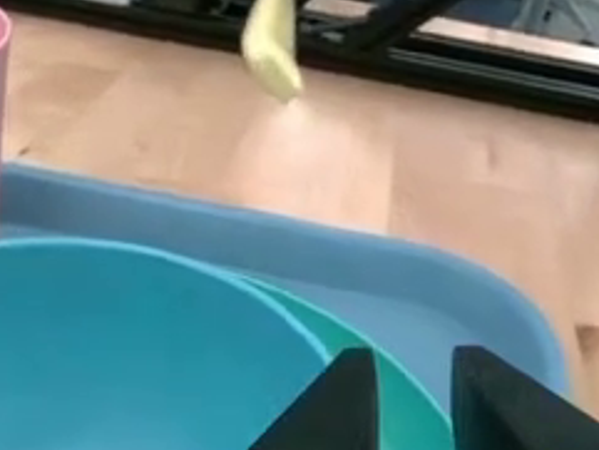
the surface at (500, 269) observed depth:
0.413 m.
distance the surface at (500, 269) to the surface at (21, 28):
0.389 m.
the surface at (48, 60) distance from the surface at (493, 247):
0.320 m.
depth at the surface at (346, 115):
0.541 m.
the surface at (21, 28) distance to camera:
0.589 m.
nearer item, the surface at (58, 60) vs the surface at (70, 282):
The surface at (70, 282).
